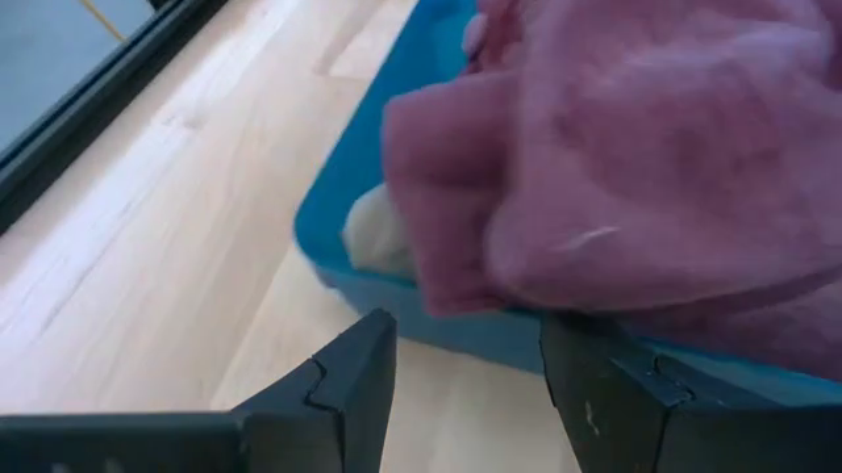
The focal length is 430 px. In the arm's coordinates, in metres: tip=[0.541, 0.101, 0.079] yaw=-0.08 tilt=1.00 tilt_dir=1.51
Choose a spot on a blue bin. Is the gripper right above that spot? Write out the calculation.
Blue bin: at (495, 335)
Spot straight below the gripper: (463, 315)
Offset right in the picture ≈ 0.012 m
Offset up in the picture ≈ 0.008 m, after correcting for the viewing angle (in raw pixels, the point is below the landing spot)
Picture right, in the arm's axes = (cos(yaw), sin(yaw)) = (cos(-0.08), sin(-0.08)) = (0.997, -0.080)
Picture up, in the arm's axes = (-sin(yaw), cos(yaw)) = (0.080, 0.997)
Move = offset right * picture right + offset up * picture up = 0.012 * (0.997, -0.080) + 0.008 * (0.080, 0.997) = (0.013, 0.007) m
Goal = tip + move = (0.541, 0.101) + (0.013, 0.007) = (0.554, 0.108) m
Length of the move = sqrt(0.013^2 + 0.007^2) = 0.015 m
Lined up (within 0.02 m)? 0.015 < 0.02, so yes
